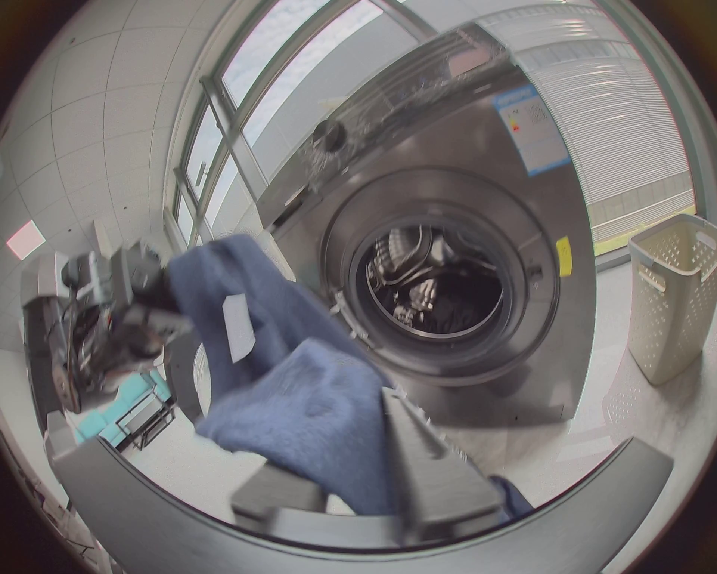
the surface at [293, 163] vs the surface at [533, 208] farther ... surface at [293, 163]
the surface at [502, 440] / the surface at [191, 351] distance (cm) ... 79
camera depth of the surface at [191, 351] (cm) ... 31
the surface at [504, 276] vs the surface at [363, 262] nearer ... surface at [504, 276]
lens-to-surface at [346, 282] distance (cm) ... 42
